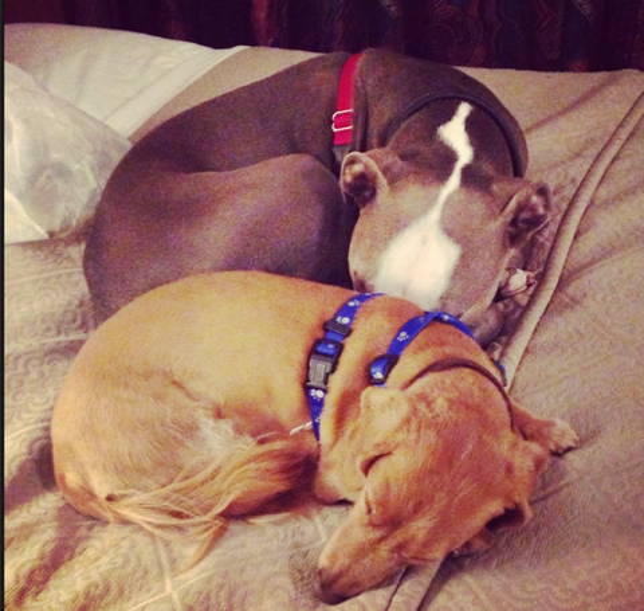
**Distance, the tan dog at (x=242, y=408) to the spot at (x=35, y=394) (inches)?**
8.2

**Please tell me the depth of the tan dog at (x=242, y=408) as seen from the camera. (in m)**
0.848

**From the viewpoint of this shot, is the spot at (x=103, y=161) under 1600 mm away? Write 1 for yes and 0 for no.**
1

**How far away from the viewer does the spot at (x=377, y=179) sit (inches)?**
40.7

